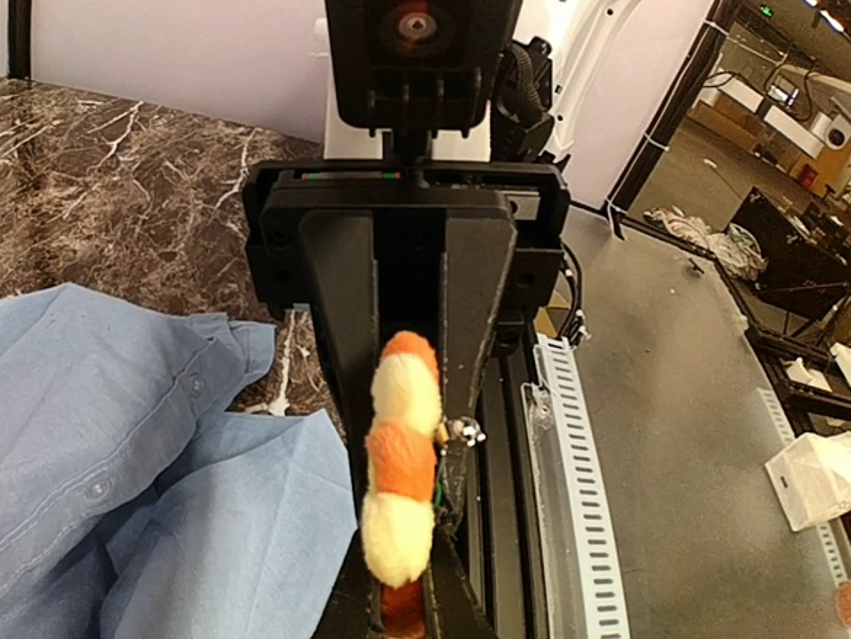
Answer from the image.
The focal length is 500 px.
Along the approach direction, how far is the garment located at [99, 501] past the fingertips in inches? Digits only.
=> 2.4
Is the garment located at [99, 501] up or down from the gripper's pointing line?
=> down
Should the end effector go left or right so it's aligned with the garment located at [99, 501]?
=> left
